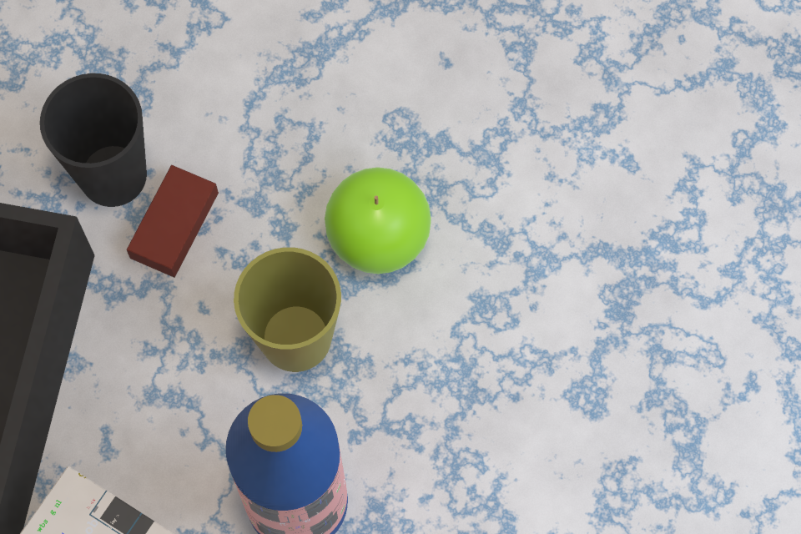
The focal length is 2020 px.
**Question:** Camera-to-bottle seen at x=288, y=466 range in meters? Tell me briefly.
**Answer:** About 1.16 meters from the camera.

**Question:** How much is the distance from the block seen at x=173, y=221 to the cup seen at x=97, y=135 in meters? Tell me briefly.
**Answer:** It comes to 0.08 meters.

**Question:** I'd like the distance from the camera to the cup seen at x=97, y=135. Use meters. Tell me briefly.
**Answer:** It's roughly 1.39 meters from the lens.

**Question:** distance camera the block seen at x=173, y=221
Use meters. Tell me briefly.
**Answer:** I'd say 1.37 meters.

